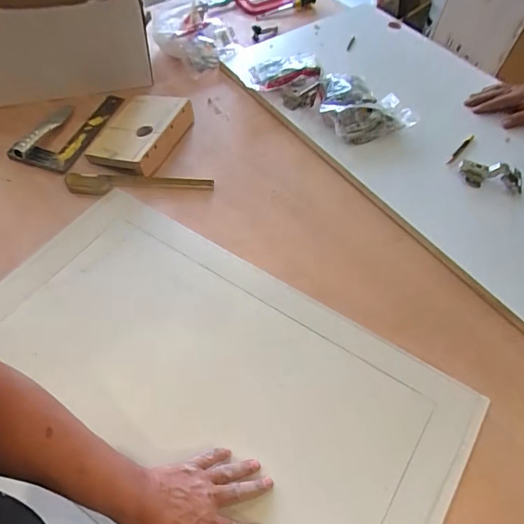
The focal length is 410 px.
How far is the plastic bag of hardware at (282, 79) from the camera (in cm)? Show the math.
Opposite edges: (250, 81), (321, 81)
True span ≈ 15.4 cm
Span in pixels = 321 − 250 = 71 px
Distance = focal length × true span ÷ span in pixels = 410 × 15.4 ÷ 71 = 88.9 cm
